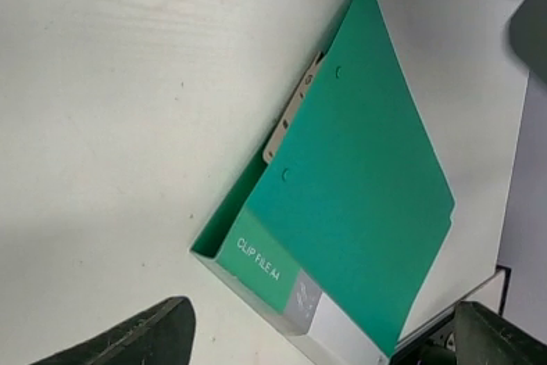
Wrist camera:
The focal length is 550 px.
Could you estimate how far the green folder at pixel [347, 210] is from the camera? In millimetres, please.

435

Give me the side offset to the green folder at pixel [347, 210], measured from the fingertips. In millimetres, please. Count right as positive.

7

